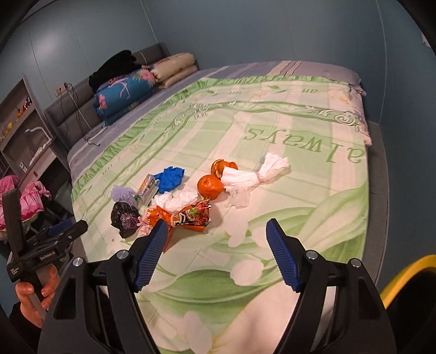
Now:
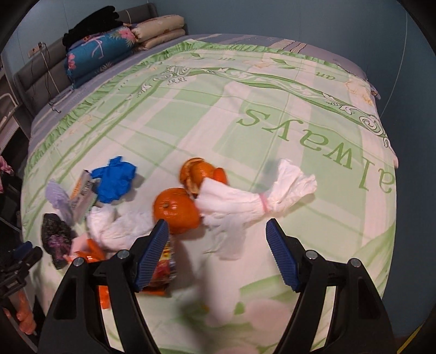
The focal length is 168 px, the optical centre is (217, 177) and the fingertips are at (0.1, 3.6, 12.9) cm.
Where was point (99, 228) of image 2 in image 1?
[162, 202]
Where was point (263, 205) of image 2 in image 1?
[257, 176]
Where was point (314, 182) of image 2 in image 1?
[286, 160]
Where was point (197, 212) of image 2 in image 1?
[222, 185]
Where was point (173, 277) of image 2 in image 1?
[209, 221]
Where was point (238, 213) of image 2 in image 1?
[244, 182]
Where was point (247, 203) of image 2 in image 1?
[248, 176]
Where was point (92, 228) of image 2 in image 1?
[157, 204]
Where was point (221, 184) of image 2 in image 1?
[233, 169]
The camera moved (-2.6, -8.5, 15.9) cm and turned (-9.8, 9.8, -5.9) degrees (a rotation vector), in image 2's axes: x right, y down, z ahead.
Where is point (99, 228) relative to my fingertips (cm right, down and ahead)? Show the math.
Same point in image 1: (162, 202)
Lens distortion: too large to triangulate
Depth by eye ≈ 17.2 cm
Right of the camera ≈ -15.5 cm
Down from the camera ≈ 6.7 cm
Offset = (right, down, depth) - fingertips = (-15.5, 6.7, 17.2) - (0.1, 3.6, 12.9) = (-15.6, 3.1, 4.3) cm
Is that point where the fingertips would close? no
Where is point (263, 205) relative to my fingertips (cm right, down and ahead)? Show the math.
Same point in image 1: (257, 176)
Lens distortion: small
Without the rotation = (257, 176) rotated by (9.8, -9.8, 5.9) degrees = (229, 150)
Disparity in y = 150 - 205 = -55 px
Pixels from centre = 150 - 177 = -27 px
Depth = (focal length * move down - pixels from centre * move ahead) / disparity = (168 * (-8.5) - (-27) * 15.9) / (-55) = (-1428 - (-429.3)) / (-55) = -998.7 / (-55) = 18.2 cm
Right of the camera ≈ 5.1 cm
Down from the camera ≈ 3.2 cm
Offset = (right, down, depth) - fingertips = (5.1, 3.2, 18.2) - (0.1, 3.6, 12.9) = (5.0, -0.4, 5.3) cm
Is that point where the fingertips would close? no
